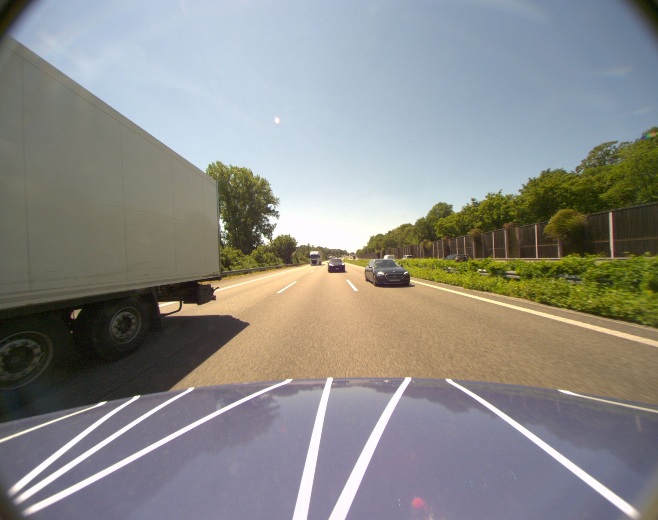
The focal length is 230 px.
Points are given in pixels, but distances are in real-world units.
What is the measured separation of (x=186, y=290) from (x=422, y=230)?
71.9 m

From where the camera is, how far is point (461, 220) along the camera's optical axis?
48.7m

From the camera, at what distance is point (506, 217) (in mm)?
38000

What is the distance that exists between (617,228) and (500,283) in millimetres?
24002

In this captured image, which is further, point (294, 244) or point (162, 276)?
point (294, 244)

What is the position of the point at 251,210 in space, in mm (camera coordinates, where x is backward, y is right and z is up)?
(-74203, -25197, 16712)

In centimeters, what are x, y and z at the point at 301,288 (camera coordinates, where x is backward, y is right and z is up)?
(-1328, -162, -150)

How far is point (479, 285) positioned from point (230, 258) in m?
26.8

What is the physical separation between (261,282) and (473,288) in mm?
14192

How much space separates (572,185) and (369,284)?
3423 cm

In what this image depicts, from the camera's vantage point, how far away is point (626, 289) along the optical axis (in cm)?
578

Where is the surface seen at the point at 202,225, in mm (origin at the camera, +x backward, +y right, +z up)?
(-6163, -3405, 1000)

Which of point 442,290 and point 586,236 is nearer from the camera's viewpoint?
point 442,290

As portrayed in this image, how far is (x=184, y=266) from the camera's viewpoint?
5307 millimetres

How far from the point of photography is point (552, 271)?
778cm

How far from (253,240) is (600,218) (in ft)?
248

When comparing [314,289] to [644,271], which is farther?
[314,289]

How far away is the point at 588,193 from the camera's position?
28.5m

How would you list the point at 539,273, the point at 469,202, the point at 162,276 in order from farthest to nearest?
1. the point at 469,202
2. the point at 539,273
3. the point at 162,276

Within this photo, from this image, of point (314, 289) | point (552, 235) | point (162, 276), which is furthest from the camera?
point (552, 235)

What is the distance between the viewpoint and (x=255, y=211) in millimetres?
78131

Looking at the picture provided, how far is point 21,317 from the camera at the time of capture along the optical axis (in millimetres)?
2493

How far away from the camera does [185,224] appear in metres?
5.44
